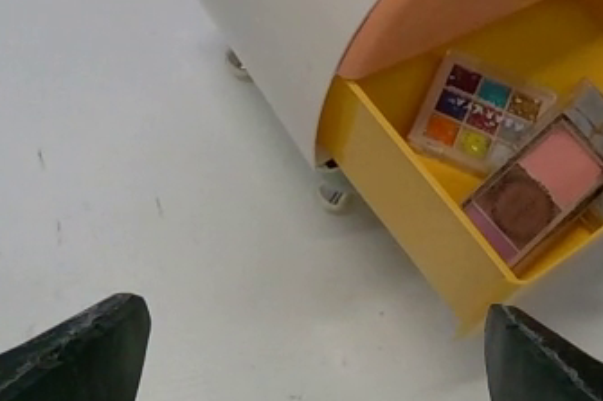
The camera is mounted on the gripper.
(1) what's the forward distance to the multicolour palette from the fingertips along the gripper's pointing direction
(in cm) Answer in JSON.
Solution: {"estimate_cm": 22.7}
(2) Exercise: find the lateral displacement from the fingertips to the drawer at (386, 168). (in cm) Answer in JSON. Use signs: + is right.
Solution: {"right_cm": 2.6}
(3) Must the end effector translate rightward to align with the multicolour palette? Answer in JSON.
Solution: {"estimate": true}
(4) distance camera the drawer
(in cm) Answer in JSON.
Solution: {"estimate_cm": 32.8}
